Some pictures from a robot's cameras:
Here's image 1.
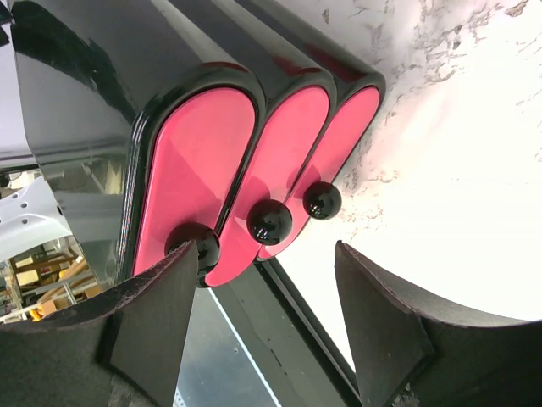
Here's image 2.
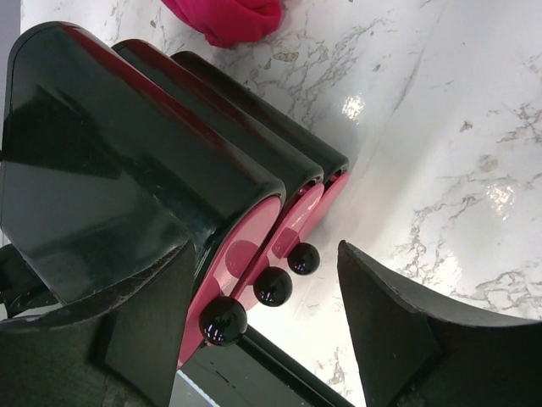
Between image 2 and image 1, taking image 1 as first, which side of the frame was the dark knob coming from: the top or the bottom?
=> the top
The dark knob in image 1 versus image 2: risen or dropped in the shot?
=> risen
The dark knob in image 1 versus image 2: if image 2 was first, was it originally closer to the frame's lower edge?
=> yes
